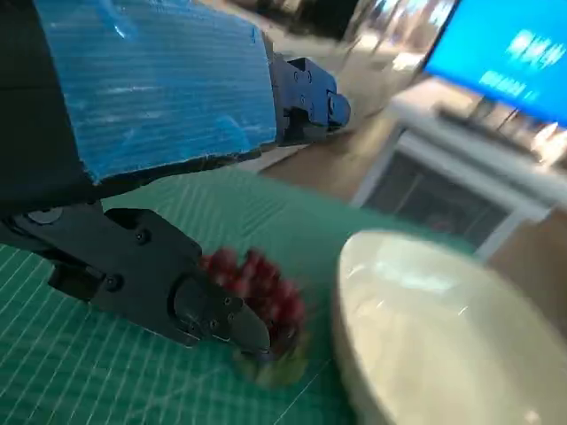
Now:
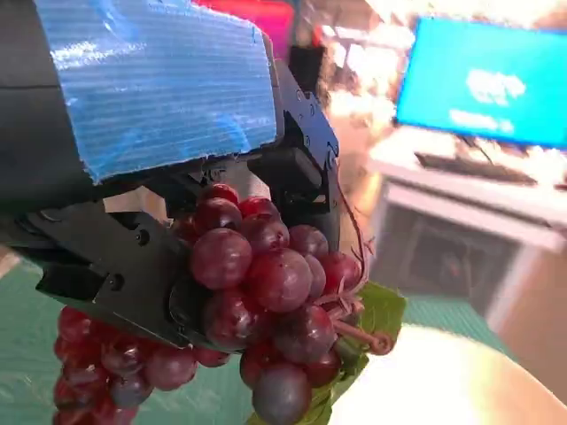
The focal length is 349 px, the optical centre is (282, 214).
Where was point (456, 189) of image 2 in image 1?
[464, 149]
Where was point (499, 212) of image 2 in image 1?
[497, 178]
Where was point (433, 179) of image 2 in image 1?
[444, 135]
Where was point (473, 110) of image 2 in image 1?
[504, 73]
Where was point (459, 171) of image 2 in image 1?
[471, 132]
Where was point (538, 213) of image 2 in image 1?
[532, 187]
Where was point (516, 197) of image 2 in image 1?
[518, 167]
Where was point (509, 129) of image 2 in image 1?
[532, 100]
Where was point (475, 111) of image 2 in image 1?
[505, 74]
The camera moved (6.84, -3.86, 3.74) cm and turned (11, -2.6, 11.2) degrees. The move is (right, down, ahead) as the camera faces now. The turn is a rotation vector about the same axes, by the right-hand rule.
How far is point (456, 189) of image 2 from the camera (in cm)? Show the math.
Match in image 1: (464, 149)
Lens distortion: small
Without the rotation = (464, 149) rotated by (-11, 2.6, -11.2) degrees = (470, 180)
Disparity in x = 470 - 456 = 14 px
Pixels from centre = 470 - 282 = 188 px
Depth = (focal length · move right - pixels from centre · move ahead) / disparity = (349 · 6.84 - 188 · 3.74) / 14 = (2387.16 - 703.12) / 14 = 1684.04 / 14 = 120.3 cm
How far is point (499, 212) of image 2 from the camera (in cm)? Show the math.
Match in image 1: (497, 178)
Lens distortion: small
Without the rotation = (497, 178) rotated by (-11, 2.6, -11.2) degrees = (512, 201)
Disparity in x = 512 - 499 = 13 px
Pixels from centre = 512 - 282 = 230 px
Depth = (focal length · move right - pixels from centre · move ahead) / disparity = (349 · 6.84 - 230 · 3.74) / 13 = (2387.16 - 860.2) / 13 = 1526.96 / 13 = 117.5 cm
